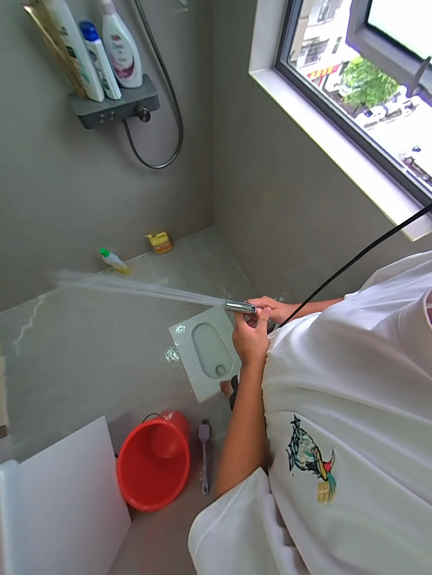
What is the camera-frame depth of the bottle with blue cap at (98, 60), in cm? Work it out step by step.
Opposite edges: (85, 20), (115, 100)
Physical size across the line of sight: about 26.8 cm
Apparent size = sqrt((115 - 85)^2 + (100 - 20)^2) = 85 px
Focal length: about 180 px
Depth = focal length * physical size / apparent size = 180 * 26.8 / 85 = 56.8 cm
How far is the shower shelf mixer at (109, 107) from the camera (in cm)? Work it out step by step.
Opposite edges: (77, 116), (158, 94)
Physical size across the line of sight: about 30.3 cm
Apparent size = sqrt((158 - 77)^2 + (116 - 94)^2) = 84 px
Depth = focal length * physical size / apparent size = 180 * 30.3 / 84 = 64.9 cm
